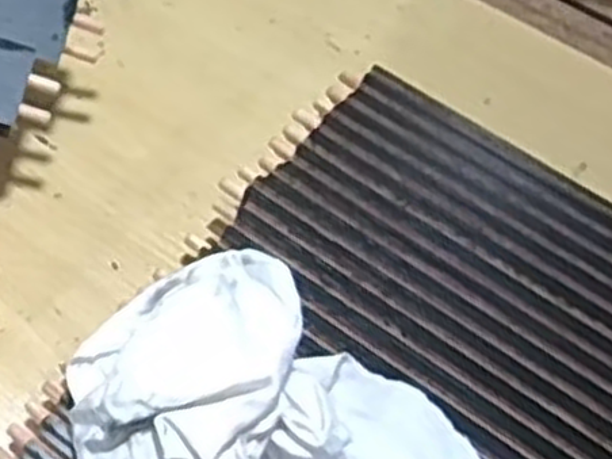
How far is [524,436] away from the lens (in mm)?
526

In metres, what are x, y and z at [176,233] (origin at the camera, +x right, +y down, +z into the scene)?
(-0.081, 0.002, 0.604)

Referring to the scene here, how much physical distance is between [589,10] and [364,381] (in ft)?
1.240

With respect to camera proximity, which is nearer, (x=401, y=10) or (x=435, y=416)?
(x=435, y=416)

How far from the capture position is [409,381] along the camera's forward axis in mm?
529

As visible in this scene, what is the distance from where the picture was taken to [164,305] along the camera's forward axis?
0.495m

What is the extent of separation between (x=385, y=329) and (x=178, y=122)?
21.4cm

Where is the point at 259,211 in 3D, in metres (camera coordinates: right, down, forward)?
(-0.028, -0.010, 0.565)

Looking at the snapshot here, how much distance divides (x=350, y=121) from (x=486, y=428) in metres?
0.203

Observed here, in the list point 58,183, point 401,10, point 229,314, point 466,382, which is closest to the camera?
point 229,314

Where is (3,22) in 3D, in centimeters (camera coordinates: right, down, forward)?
(-17.8, -12.4, 56.0)

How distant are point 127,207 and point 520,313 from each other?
0.238 metres

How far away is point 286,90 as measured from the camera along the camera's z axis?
0.689m

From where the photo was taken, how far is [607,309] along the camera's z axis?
581 millimetres

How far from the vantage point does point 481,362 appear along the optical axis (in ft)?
1.788

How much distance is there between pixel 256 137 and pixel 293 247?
0.125 metres

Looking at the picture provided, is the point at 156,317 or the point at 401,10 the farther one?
the point at 401,10

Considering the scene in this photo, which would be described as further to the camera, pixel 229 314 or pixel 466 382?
pixel 466 382

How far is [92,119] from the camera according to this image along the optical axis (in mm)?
643

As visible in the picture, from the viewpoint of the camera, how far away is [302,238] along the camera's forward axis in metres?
0.563

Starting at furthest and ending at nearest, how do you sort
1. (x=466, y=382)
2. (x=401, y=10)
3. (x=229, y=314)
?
(x=401, y=10) → (x=466, y=382) → (x=229, y=314)

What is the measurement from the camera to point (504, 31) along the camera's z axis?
78.5 cm

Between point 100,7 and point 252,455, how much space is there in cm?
39.9
